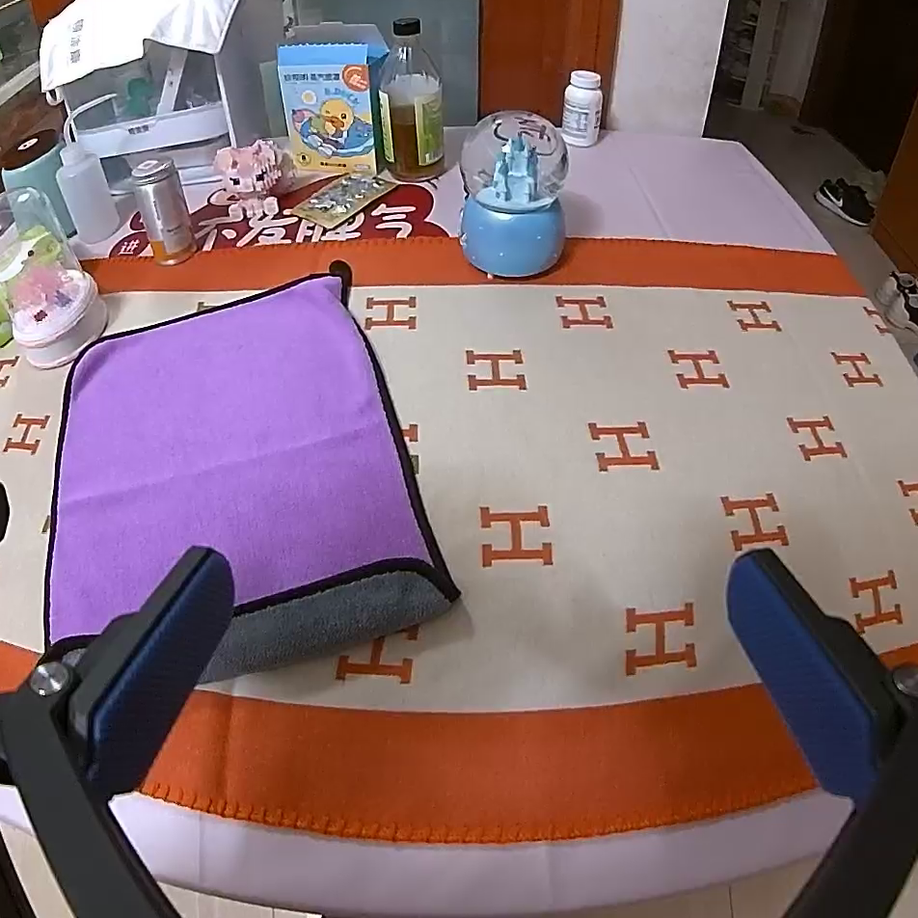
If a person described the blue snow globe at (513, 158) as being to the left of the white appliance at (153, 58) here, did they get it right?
No.

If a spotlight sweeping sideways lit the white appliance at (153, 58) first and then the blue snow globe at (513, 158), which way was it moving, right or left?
Right.

